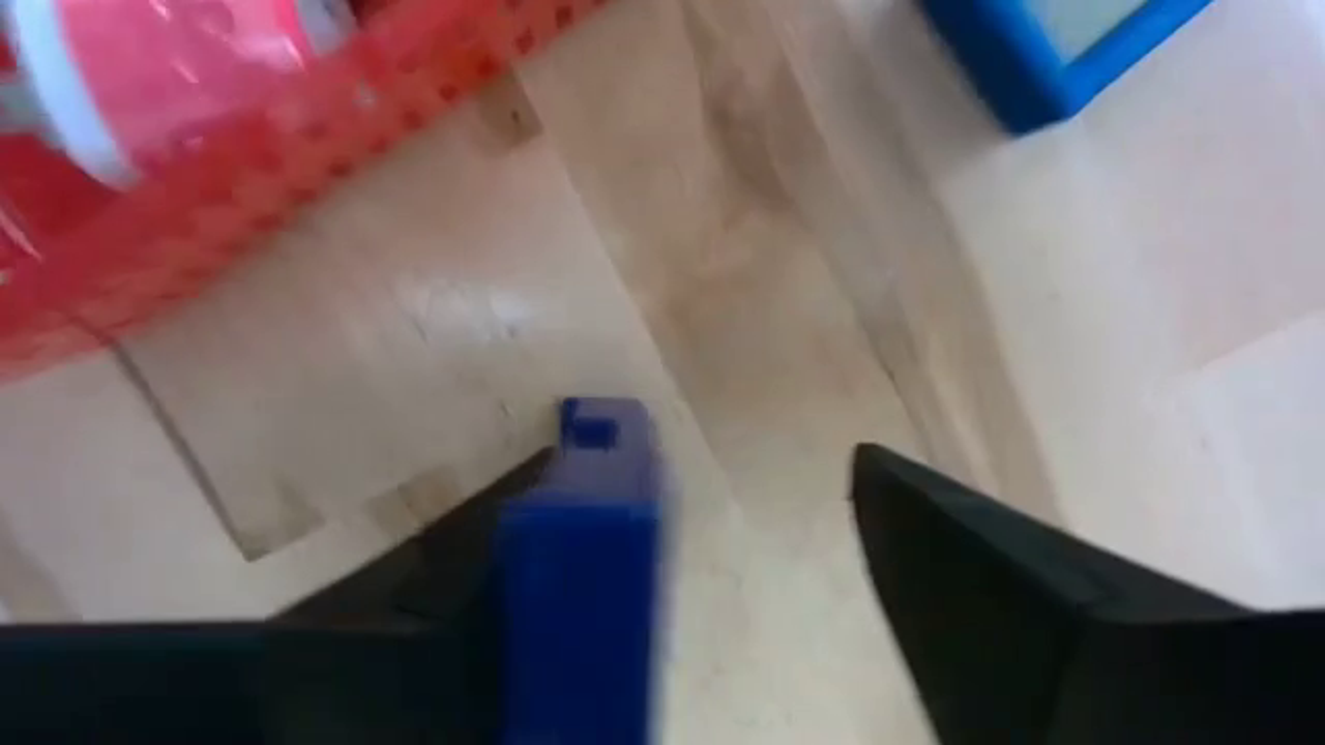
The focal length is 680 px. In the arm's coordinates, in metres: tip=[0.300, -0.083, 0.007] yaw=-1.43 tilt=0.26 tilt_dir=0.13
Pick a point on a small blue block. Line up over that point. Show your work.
Small blue block: pixel (591, 547)
Going straight down, the gripper lands at: (713, 452)
Error right in the picture ≈ -0.016 m
Error up in the picture ≈ 0.006 m, ignoring height (the point only appears below the landing spot because of the viewpoint)
Picture right, in the arm's axes = (cos(yaw), sin(yaw)) = (cos(-1.43), sin(-1.43)) = (0.140, -0.990)
Picture up, in the arm's axes = (-sin(yaw), cos(yaw)) = (0.990, 0.140)
Move = error right × picture right + error up × picture up = -0.016 × (0.140, -0.990) + 0.006 × (0.990, 0.140) = (0.004, 0.017) m
Target = tip + move = (0.300, -0.083) + (0.004, 0.017) = (0.304, -0.066) m
Distance to move = √(0.004² + 0.017²) = 0.017 m
Lined up before the move (within 0.02 m)? 0.017 < 0.02, so yes
